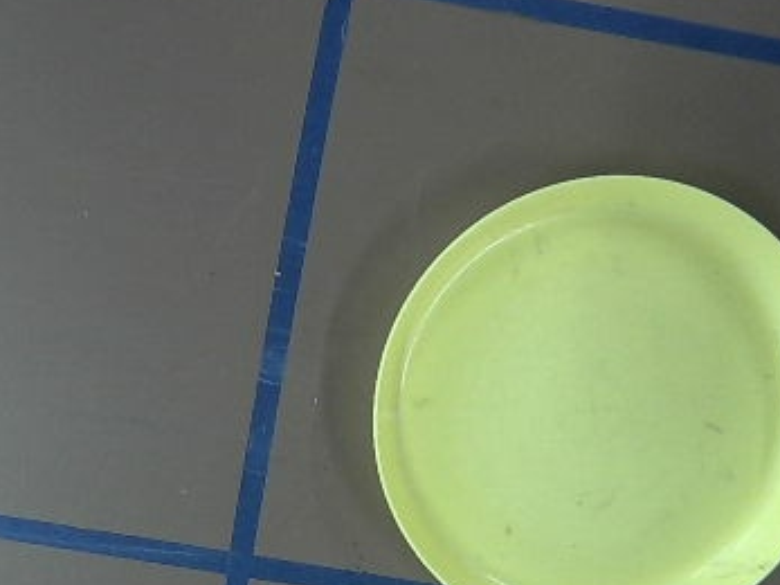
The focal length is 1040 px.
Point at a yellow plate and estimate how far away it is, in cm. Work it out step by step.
Pixel: (610, 388)
Endpoints: (439, 579), (776, 242)
Size in the image = √((776 − 439)² + (579 − 242)²) = 477 px
Real size ≈ 18.2 cm
Distance = focal length × real size ÷ size in the image = 1040 × 18.2 ÷ 477 = 39.7 cm
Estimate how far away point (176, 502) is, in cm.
42.0
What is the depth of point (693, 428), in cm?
41.5
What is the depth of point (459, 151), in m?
0.404
